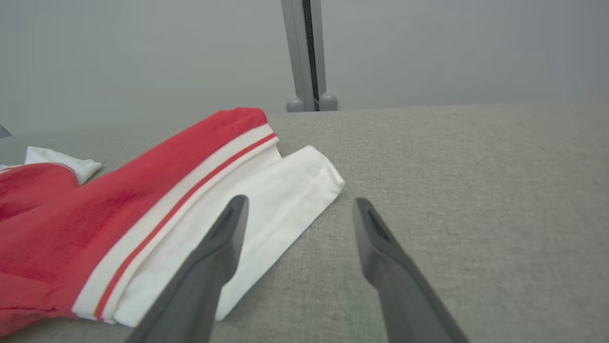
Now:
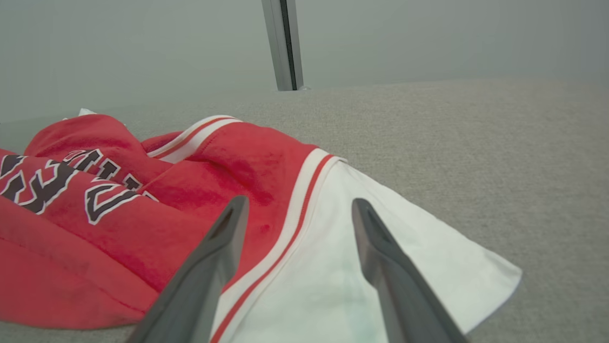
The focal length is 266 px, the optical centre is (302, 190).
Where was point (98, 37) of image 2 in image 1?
[96, 37]
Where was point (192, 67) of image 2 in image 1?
[200, 70]
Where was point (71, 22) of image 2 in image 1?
[66, 21]
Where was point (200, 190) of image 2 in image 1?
hidden
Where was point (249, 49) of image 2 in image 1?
[264, 50]
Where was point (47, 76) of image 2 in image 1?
[46, 79]
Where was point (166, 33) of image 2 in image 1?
[170, 32]
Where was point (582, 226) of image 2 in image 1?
out of view
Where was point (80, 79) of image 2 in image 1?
[80, 83]
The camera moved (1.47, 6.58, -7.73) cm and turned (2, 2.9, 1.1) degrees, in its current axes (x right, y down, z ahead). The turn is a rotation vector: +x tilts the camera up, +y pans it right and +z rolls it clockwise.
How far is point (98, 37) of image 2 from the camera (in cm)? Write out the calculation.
In image 1: (96, 37)
Lens distortion: too large to triangulate
Depth by eye ≈ 60.0 cm
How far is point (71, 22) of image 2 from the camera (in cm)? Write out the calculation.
In image 1: (66, 21)
Lens distortion: too large to triangulate
Depth by eye ≈ 58.2 cm
